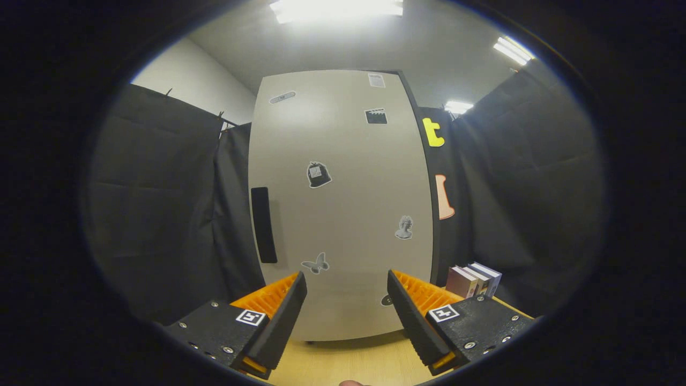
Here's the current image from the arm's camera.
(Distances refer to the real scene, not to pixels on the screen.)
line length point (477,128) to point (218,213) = 173.9 cm.
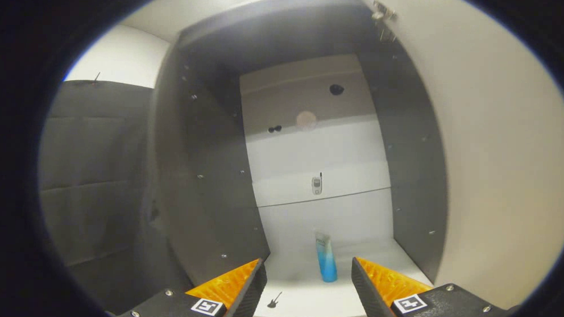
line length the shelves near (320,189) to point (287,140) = 16.1 cm.
